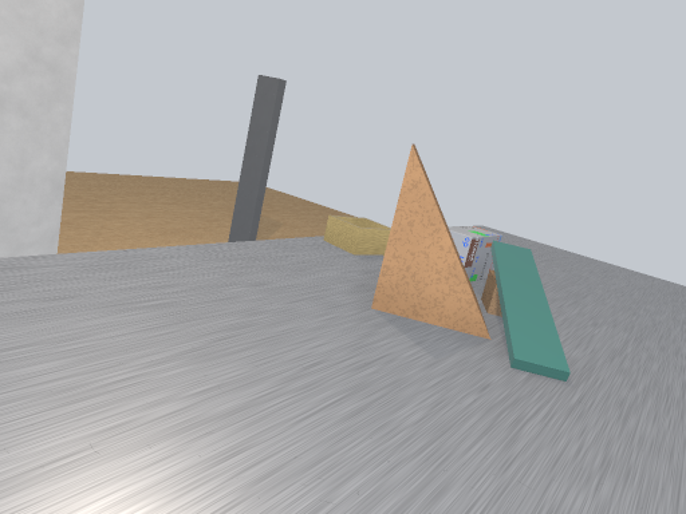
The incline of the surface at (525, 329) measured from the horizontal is 14 degrees.
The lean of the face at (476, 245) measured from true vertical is 1 degree.
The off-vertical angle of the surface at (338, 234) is 0 degrees.
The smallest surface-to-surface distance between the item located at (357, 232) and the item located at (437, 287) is 0.078 meters.
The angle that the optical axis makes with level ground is 13 degrees.
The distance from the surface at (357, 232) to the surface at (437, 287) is 0.247 meters.
